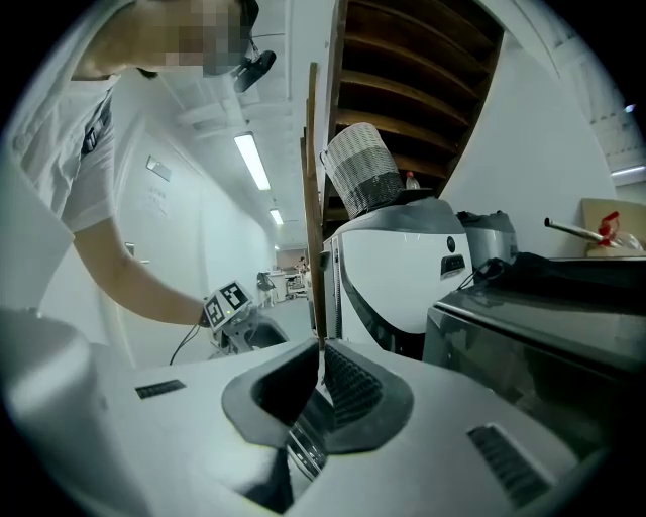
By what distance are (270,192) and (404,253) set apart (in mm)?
3218

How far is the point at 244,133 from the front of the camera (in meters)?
1.182

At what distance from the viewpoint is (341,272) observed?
62.6cm

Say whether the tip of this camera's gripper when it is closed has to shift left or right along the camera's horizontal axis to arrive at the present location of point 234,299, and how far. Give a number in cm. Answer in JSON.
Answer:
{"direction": "left", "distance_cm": 17.4}

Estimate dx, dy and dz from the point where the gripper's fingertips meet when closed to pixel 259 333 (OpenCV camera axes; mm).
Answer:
(-134, 110, 206)

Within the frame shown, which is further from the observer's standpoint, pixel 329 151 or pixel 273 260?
pixel 273 260

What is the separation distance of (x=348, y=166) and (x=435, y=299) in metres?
0.668

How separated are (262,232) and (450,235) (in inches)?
160.53

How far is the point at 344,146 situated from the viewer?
63.1 cm

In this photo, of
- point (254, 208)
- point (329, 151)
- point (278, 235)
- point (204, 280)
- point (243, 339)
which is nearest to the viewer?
point (243, 339)

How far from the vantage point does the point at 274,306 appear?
3.317 meters

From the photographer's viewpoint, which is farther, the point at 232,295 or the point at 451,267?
the point at 451,267

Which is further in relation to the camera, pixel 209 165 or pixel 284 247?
pixel 284 247

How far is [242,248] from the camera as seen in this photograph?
262.7 centimetres

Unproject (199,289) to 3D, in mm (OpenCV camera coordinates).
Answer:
(-1276, 287, 1321)

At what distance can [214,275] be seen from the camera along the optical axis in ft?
5.375

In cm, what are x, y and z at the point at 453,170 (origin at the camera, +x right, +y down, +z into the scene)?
(127.9, -89.2, 107.7)

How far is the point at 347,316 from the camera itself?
588 millimetres

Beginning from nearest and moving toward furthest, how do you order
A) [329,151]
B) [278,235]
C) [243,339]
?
[243,339] < [329,151] < [278,235]

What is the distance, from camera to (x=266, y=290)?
10.965 feet

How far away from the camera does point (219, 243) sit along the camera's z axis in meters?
1.821

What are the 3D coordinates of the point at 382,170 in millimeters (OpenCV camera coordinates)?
(267, -409, 597)

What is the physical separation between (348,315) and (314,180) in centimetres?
139.2

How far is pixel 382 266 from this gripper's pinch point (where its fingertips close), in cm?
38.1

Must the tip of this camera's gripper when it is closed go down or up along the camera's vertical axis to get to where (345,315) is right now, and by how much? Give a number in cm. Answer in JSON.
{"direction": "down", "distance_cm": 16.8}

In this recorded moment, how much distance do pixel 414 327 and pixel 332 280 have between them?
434 mm

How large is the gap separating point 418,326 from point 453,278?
0.655ft
